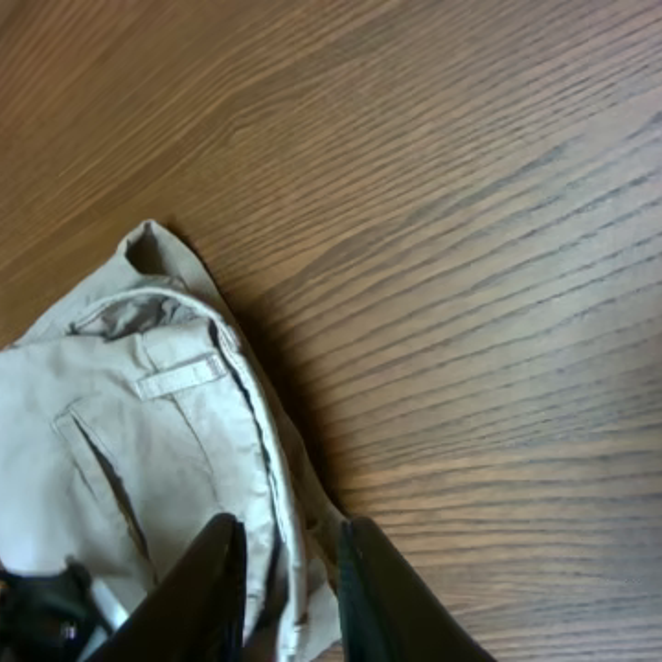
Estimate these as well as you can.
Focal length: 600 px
<question>In the left-right direction, how far is the beige cloth at x=116, y=425 from the fingers in metres?</question>
<answer>Left: 0.097 m</answer>
<question>find the forward offset of the beige cloth at x=116, y=425 from the fingertips along the gripper's pointing direction
Give it in metres.</question>
<answer>0.207 m</answer>
